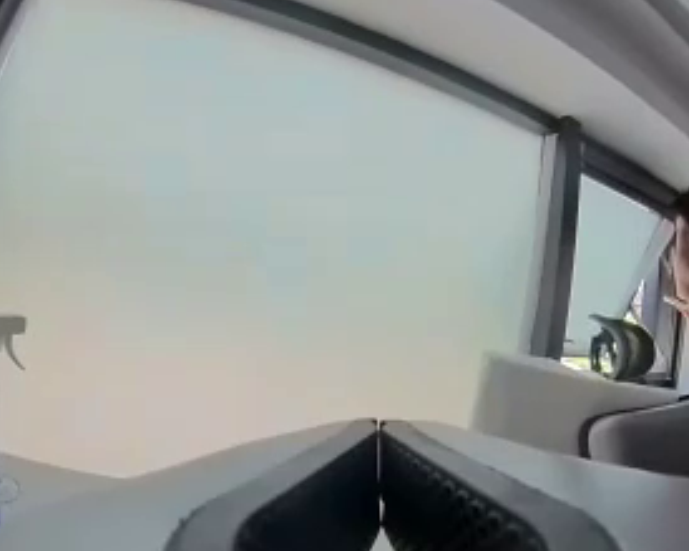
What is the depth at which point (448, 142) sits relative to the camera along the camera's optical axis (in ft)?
3.194

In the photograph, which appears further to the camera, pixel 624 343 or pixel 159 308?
pixel 159 308

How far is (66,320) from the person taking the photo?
2.422 ft

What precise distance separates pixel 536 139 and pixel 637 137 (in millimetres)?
343

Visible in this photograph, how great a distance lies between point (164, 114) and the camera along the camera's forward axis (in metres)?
0.771

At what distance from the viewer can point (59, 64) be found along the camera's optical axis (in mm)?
689

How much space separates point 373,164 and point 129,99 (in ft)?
1.957

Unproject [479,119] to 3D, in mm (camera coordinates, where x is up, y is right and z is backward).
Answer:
(454, 389, -997)

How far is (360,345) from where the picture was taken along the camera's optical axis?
932 mm

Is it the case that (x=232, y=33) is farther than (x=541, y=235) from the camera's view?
No

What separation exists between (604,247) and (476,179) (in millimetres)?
646

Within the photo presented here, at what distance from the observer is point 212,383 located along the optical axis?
83.5 centimetres

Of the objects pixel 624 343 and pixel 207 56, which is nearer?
pixel 624 343

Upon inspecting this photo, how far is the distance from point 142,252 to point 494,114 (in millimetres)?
1003

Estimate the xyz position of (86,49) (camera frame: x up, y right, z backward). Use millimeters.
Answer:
(505, -611, -705)

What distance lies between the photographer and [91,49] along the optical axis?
70.9 cm

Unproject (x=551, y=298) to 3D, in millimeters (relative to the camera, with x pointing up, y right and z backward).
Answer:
(-75, 599, -1002)

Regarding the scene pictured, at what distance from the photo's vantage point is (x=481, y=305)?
1.030 metres

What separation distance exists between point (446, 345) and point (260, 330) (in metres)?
0.494

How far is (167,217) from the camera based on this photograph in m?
0.789

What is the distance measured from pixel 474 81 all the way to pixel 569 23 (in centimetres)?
29.5
